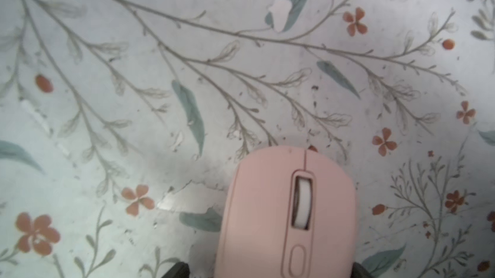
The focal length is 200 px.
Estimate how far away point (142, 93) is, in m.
0.094
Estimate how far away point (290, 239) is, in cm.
7.2
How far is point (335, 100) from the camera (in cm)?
10.8
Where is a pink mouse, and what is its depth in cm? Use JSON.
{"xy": [287, 248], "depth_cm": 7.2}
